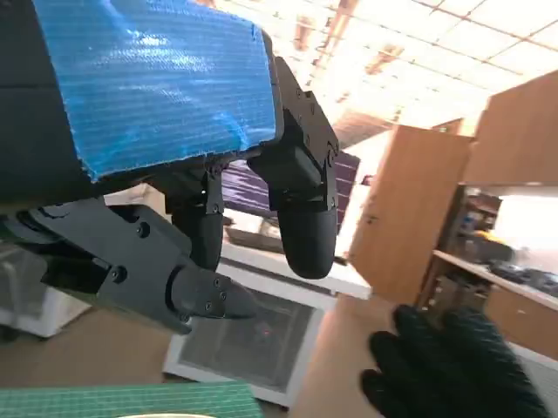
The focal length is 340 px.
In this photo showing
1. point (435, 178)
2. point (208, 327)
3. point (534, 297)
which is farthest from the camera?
point (435, 178)

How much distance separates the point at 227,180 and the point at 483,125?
2.77 meters

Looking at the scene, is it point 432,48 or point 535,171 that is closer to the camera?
point 535,171

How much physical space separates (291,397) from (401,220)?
3.13m

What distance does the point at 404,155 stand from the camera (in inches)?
172.73

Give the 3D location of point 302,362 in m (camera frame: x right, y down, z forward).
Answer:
(0.112, 0.697, 1.567)

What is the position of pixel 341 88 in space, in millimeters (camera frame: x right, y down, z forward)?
(965, -1868, 5179)

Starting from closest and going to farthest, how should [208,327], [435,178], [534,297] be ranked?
[208,327], [534,297], [435,178]

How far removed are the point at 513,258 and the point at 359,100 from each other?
125.88 inches

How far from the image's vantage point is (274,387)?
1.58m

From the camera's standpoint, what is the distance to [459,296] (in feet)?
9.43

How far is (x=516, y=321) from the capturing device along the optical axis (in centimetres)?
217.1

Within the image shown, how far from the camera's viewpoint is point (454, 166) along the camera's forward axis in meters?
4.01

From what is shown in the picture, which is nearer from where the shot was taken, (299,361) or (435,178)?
(299,361)

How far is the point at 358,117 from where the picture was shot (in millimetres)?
5139

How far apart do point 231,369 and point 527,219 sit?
278.2 cm

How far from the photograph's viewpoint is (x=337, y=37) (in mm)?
4220

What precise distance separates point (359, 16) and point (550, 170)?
8.372 feet

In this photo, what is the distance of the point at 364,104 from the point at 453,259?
282.6 cm

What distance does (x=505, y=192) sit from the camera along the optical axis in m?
2.96

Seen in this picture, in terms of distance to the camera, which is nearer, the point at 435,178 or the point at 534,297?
the point at 534,297

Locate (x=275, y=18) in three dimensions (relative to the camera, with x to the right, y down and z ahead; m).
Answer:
(-0.034, -2.442, 4.302)

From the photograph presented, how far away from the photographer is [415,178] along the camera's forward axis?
4249mm
